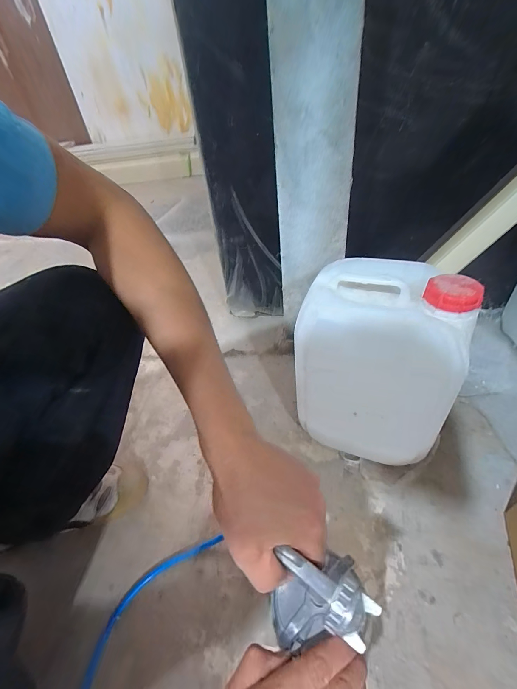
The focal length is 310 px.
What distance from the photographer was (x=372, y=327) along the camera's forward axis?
1.212 ft

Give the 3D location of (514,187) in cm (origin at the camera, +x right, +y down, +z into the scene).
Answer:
(41.2, -25.3, 49.5)

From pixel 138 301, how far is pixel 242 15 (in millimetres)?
512

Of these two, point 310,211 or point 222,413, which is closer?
point 222,413

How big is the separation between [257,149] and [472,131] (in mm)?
442

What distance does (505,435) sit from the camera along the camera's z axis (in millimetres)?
556

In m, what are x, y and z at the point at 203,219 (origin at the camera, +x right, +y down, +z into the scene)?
(-0.285, -0.651, 1.605)

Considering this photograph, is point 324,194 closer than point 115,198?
No

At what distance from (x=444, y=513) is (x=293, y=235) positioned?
0.535m

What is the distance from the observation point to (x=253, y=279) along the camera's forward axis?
2.736ft

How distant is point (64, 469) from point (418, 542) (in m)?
0.493

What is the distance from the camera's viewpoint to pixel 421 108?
0.560 meters

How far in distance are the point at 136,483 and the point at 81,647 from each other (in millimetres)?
202

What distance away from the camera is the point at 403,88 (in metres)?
0.522

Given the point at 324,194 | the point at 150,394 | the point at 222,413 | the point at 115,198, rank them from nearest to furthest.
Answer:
1. the point at 222,413
2. the point at 115,198
3. the point at 324,194
4. the point at 150,394

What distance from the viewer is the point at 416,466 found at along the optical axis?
52.0 centimetres

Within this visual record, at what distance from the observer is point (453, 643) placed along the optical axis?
36.5 cm

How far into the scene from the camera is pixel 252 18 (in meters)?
0.458

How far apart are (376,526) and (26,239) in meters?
1.989

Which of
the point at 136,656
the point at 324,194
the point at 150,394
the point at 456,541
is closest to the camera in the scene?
the point at 136,656

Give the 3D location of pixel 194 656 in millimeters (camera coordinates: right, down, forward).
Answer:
(-79, 386, 380)

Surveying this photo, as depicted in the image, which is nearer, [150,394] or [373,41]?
[373,41]

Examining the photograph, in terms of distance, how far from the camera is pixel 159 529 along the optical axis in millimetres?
491
